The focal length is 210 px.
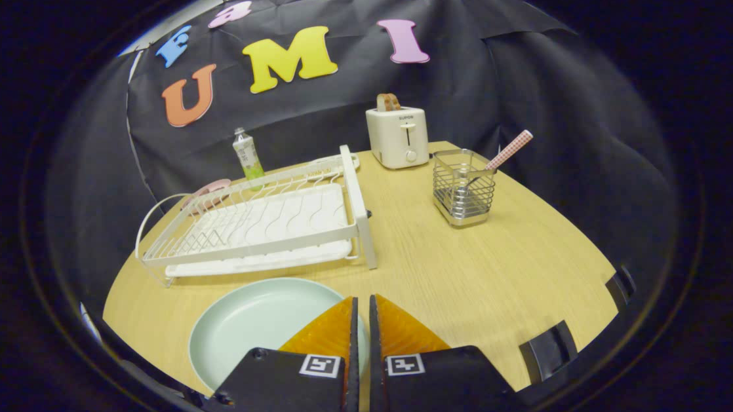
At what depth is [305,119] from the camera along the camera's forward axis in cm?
71.8

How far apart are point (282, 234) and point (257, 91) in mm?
699

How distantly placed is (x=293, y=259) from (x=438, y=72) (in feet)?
2.995

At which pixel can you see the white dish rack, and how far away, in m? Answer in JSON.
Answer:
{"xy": [267, 227], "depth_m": 0.354}

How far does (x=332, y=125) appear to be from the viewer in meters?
0.743

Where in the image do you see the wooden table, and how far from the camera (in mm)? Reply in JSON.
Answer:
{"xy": [496, 283], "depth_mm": 189}

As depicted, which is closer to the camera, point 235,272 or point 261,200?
point 235,272

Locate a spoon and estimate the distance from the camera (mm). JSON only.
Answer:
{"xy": [507, 150], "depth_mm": 211}

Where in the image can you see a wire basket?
(463, 188)

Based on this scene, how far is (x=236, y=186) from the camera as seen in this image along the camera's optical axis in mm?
400

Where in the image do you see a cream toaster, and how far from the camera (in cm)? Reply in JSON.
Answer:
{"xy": [398, 135], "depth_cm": 46.5}

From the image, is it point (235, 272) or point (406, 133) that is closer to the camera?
point (235, 272)

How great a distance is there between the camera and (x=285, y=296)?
8.04 inches

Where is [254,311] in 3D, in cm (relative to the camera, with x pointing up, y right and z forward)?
(-13.5, -12.7, 18.5)

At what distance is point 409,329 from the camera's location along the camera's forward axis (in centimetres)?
9.4

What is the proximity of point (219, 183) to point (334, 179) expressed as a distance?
50.2 centimetres

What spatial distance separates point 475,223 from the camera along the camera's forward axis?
0.989 feet

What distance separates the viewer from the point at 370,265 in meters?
0.242

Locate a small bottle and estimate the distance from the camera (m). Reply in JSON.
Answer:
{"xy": [247, 154], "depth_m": 0.517}

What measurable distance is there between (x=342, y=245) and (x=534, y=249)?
26.8 centimetres

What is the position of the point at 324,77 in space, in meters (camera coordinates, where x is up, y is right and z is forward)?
(0.560, -0.154, 0.642)

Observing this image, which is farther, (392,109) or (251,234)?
(392,109)

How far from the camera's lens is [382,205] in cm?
39.4
